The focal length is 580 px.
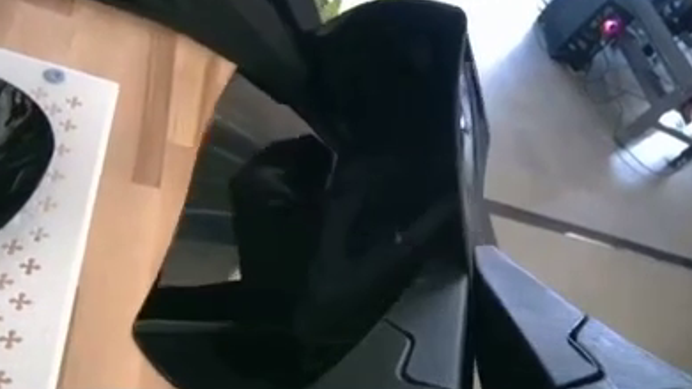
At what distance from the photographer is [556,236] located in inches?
92.45

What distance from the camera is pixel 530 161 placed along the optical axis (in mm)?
2600

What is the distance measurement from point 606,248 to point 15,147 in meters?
2.60

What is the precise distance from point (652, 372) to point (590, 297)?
238.9 cm

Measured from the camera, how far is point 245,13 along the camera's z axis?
143 mm

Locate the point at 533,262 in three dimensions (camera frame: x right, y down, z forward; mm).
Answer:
(728, 265, 2168)

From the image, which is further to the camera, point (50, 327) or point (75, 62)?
point (75, 62)

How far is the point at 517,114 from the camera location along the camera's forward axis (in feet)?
9.21

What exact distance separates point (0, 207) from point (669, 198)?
3.53 meters

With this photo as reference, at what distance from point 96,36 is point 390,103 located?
19.72 inches

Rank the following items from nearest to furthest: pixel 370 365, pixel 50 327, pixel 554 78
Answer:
pixel 370 365 < pixel 50 327 < pixel 554 78

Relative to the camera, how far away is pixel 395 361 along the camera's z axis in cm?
6.4

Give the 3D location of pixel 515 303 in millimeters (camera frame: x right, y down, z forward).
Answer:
(24, 15, 78)

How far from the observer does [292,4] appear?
0.15m

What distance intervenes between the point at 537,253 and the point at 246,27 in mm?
2226

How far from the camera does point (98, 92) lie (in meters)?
0.33

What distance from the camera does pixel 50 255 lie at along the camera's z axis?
0.27 m

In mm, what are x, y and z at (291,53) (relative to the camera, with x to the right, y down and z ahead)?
(-13, -35, 146)

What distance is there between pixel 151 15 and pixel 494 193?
224.2cm

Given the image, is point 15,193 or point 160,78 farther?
point 160,78

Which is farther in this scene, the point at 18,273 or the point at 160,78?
the point at 160,78

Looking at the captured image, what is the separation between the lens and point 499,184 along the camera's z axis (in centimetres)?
235.4

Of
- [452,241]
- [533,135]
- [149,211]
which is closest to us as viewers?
[452,241]
